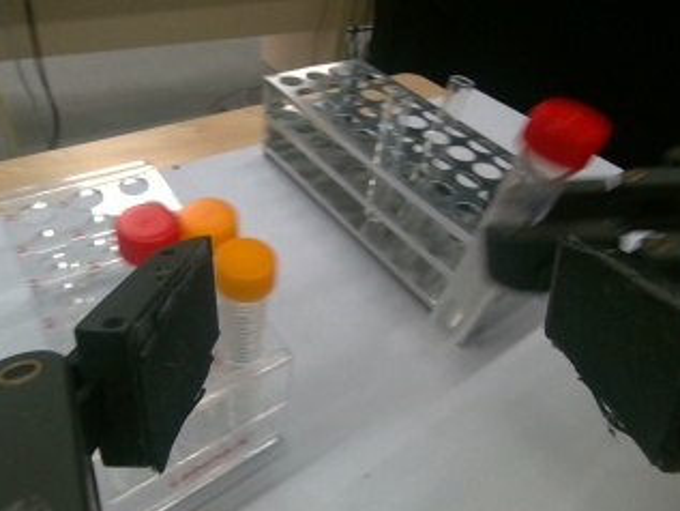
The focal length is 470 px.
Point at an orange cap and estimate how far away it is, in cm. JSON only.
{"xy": [245, 258], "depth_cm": 15.2}
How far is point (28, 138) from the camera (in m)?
1.557
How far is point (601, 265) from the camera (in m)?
0.081
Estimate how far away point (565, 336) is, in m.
0.091
